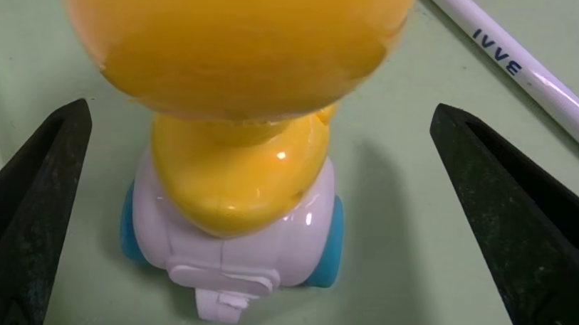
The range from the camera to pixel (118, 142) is 147 mm.
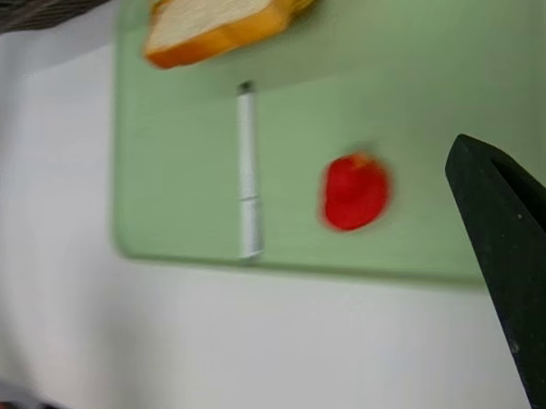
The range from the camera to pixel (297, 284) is 431 mm.
